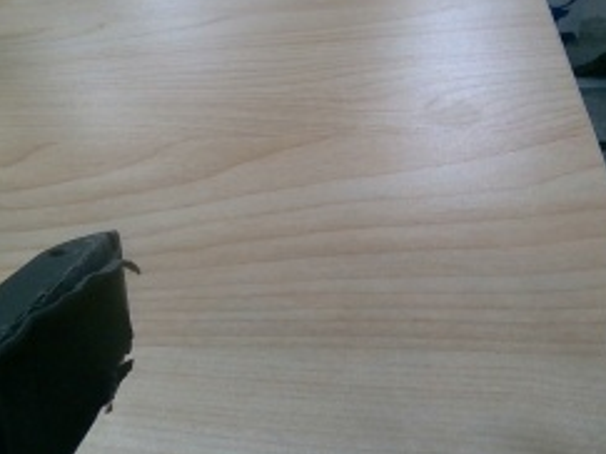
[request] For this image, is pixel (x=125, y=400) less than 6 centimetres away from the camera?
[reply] nope
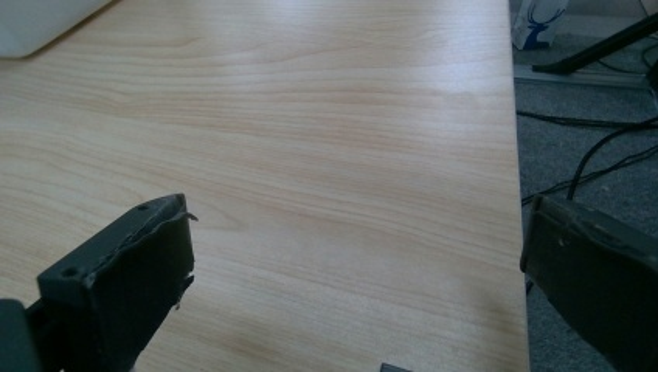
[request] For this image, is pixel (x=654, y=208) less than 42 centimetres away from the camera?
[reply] nope
